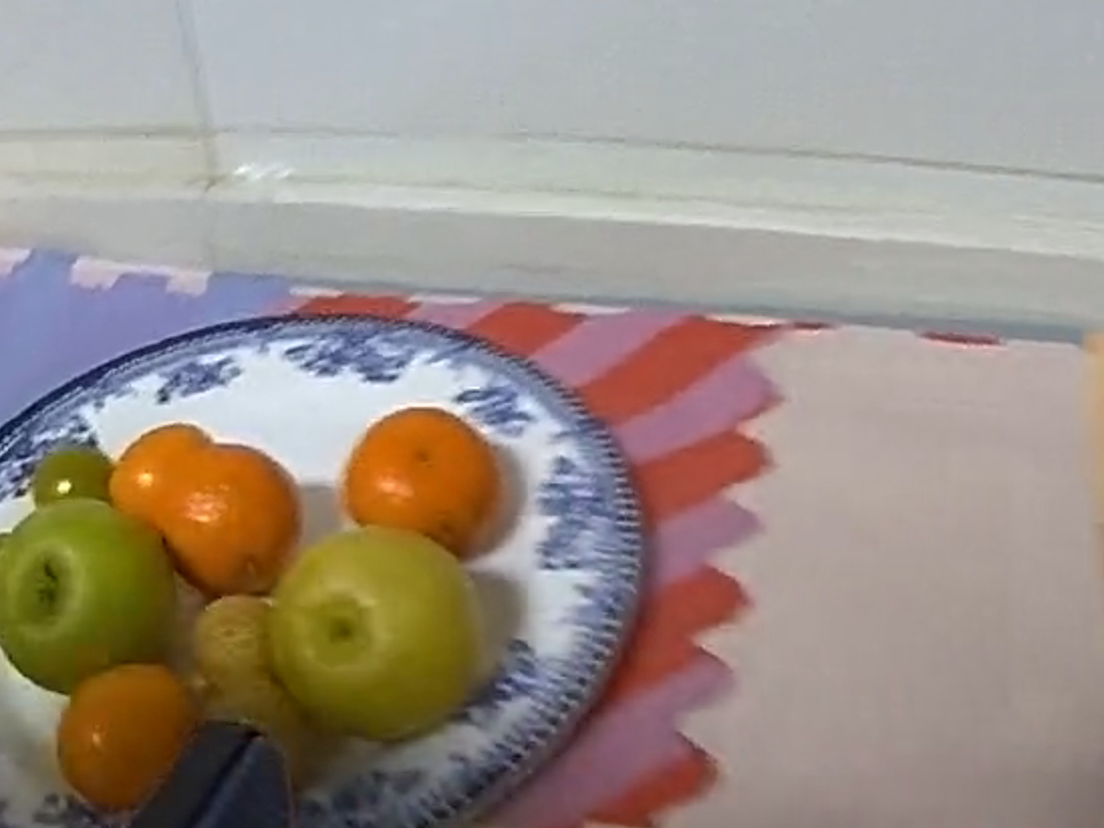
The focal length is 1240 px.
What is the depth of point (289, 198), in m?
0.41
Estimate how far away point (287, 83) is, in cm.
40.1
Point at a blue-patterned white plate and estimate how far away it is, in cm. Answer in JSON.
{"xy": [291, 387], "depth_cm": 38.2}
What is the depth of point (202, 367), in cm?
38.7
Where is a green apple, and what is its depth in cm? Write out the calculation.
Pixel: (369, 623)
Edges: (352, 528), (395, 740)
Span in pixels = sqrt((395 - 352)^2 + (740 - 528)^2) = 216 px
Real span: about 4.8 cm
Distance from the camera = focal length * real span / span in pixels = 1240 * 4.8 / 216 = 27.6 cm
